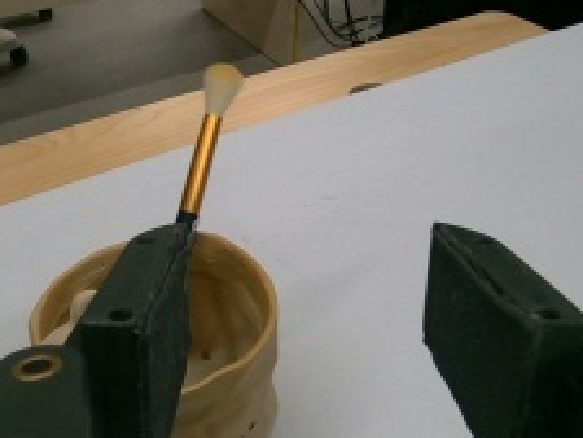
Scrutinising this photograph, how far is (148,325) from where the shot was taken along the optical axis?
0.241 feet

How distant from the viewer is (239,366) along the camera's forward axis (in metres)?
0.162

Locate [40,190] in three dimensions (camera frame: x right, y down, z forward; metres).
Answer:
(-0.167, -0.019, 0.363)

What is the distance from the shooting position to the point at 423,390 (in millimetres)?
247

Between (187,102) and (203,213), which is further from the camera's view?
(187,102)

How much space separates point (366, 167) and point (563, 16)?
101.5 cm

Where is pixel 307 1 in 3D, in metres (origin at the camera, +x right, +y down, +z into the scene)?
(0.043, -0.642, 1.687)

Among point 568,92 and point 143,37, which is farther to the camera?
point 143,37

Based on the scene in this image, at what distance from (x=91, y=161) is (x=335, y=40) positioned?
5.290ft

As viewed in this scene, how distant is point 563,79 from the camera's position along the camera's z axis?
47.5cm

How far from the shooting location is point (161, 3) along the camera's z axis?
6.987 feet

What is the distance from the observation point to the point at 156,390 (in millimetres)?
76

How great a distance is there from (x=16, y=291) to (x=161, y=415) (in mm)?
225

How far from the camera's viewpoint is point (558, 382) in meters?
0.074

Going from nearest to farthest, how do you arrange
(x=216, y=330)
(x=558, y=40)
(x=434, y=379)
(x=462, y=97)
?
(x=216, y=330) → (x=434, y=379) → (x=462, y=97) → (x=558, y=40)

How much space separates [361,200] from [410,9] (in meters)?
1.243

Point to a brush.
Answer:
(203, 156)

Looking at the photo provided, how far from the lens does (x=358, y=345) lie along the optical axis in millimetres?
263
